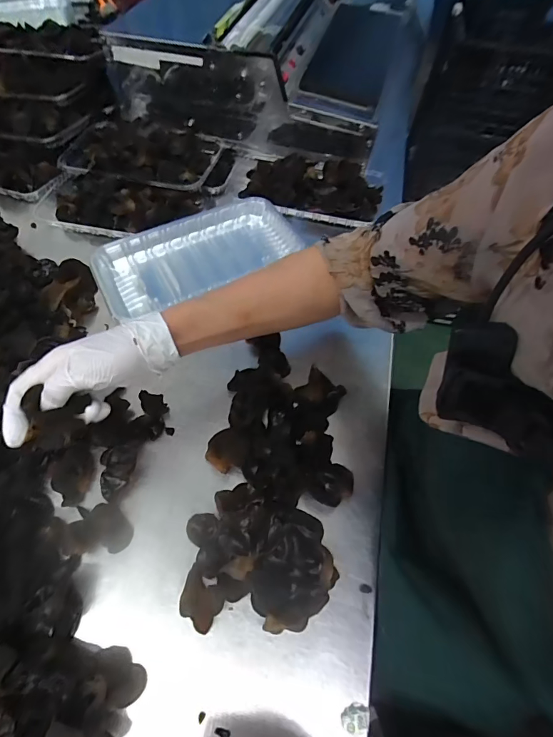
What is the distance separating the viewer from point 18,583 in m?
0.308

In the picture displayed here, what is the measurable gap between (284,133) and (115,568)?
0.687m

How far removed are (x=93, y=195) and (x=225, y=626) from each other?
1.740ft

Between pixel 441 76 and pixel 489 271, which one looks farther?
pixel 441 76

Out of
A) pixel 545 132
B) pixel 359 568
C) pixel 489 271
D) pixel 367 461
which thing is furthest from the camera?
pixel 367 461

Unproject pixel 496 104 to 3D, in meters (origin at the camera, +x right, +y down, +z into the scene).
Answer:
(0.455, -0.552, 0.823)

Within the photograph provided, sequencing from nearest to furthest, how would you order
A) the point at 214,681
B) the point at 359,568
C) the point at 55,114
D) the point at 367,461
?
the point at 214,681
the point at 359,568
the point at 367,461
the point at 55,114

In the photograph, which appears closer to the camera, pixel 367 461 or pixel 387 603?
pixel 387 603

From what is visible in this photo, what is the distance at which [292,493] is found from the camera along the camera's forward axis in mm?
367

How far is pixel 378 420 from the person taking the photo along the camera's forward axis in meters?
0.430

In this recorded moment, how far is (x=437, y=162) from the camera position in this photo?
1.018m

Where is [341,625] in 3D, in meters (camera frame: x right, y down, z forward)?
(0.051, 0.205, 0.334)

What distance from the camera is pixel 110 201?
0.526 meters

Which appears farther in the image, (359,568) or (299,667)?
(359,568)

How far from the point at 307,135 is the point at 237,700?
68.0 cm

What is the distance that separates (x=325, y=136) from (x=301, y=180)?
9.3cm

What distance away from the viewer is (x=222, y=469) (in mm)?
376

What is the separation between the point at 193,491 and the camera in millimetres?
374

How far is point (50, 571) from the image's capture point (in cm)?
32.2

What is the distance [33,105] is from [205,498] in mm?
634

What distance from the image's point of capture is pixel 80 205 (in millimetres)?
525

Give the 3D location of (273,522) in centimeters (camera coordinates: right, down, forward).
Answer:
(-0.4, 12.7, 33.8)

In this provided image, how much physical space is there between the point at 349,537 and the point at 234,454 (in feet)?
0.412
